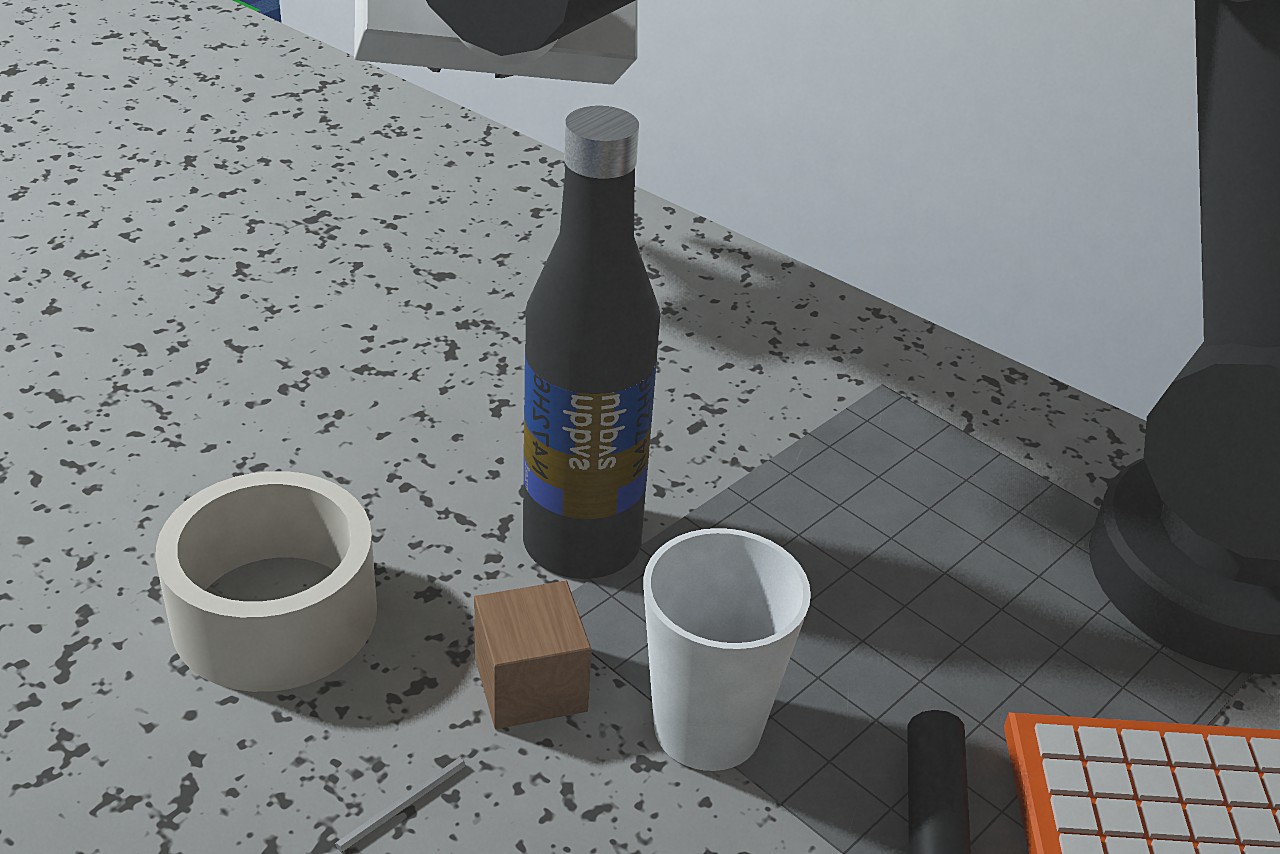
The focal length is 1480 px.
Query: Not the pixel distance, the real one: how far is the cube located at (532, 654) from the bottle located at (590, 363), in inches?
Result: 5.0 in
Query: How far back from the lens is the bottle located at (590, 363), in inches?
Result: 25.2 in
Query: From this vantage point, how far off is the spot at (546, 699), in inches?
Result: 25.4 in
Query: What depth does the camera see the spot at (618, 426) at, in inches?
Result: 26.2 in
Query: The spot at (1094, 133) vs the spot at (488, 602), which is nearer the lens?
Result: the spot at (488, 602)
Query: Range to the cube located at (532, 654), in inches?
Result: 24.7 in
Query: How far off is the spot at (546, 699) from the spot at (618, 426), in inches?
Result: 4.9 in
